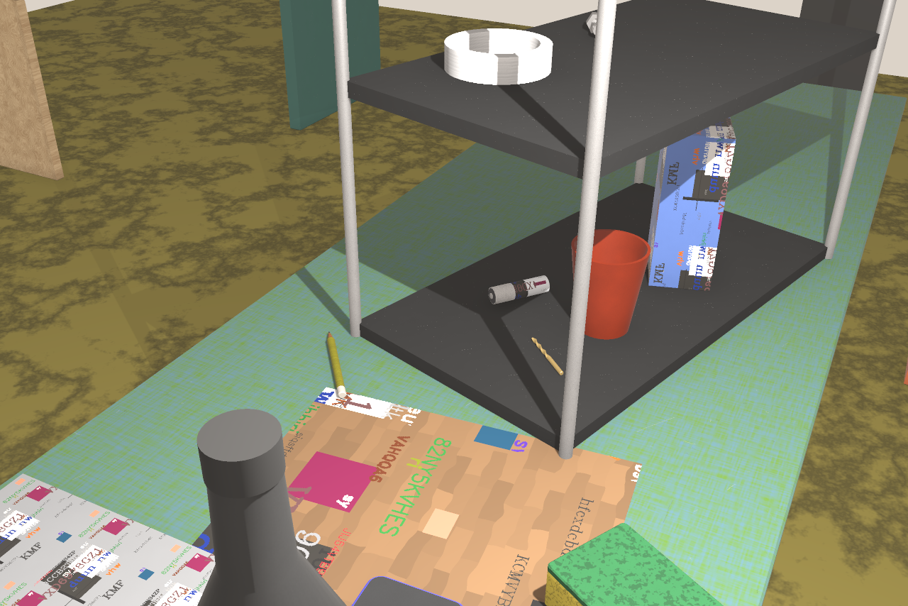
The camera is separated from the cup at x=613, y=281 by 869 mm.
The box at x=689, y=208 sits 952 mm from the camera.
The pen at x=336, y=367 lies at roughly 879 mm from the camera.
The depth at the surface at x=332, y=365 is 886 mm.
Between the cup at x=613, y=281 and the box at x=689, y=208, the distance is 148 mm.
The direct distance between the pen at x=336, y=367 and the surface at x=332, y=365 works out to 9 mm.
Going straight from the surface at x=687, y=259 to the surface at x=476, y=367 covers 278 mm.
distance from the surface at x=822, y=404 to the surface at x=517, y=75 is roughly 1681 mm
